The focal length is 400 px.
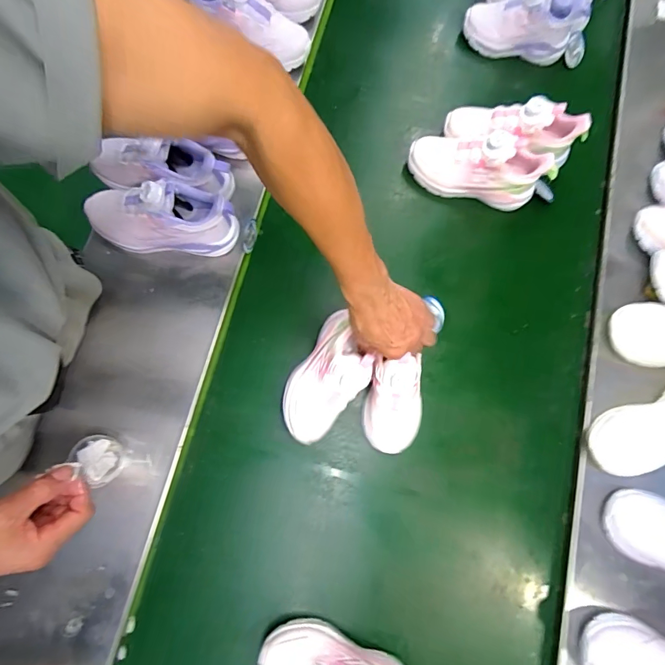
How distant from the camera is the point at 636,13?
2.603 ft

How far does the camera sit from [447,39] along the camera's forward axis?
788 mm

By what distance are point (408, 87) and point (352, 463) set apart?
0.69 m

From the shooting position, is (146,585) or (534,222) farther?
(534,222)

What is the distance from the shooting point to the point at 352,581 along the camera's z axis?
570 mm

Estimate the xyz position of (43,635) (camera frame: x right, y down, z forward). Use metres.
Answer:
(-0.368, 0.386, 0.513)

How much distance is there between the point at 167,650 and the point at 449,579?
0.40 m

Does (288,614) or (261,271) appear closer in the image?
(288,614)

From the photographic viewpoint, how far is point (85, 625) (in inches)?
20.18

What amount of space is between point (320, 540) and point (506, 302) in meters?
0.47

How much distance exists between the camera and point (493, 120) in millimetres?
660

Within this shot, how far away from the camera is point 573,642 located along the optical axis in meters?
0.52

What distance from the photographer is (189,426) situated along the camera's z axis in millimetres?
600

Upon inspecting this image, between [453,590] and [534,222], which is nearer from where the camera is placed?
[453,590]

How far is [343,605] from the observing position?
56.1cm

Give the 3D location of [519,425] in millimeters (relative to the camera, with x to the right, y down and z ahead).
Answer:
(282, 139, 607)

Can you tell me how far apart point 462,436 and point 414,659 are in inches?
12.35

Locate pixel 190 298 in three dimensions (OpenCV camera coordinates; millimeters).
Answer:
(-222, -54, 630)

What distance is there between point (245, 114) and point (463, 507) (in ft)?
1.91

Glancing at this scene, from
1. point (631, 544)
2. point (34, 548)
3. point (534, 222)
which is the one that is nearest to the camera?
point (34, 548)

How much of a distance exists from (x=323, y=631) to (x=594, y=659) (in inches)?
13.44

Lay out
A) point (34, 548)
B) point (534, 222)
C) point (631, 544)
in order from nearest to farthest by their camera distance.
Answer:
1. point (34, 548)
2. point (631, 544)
3. point (534, 222)

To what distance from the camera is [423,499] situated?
0.60 meters
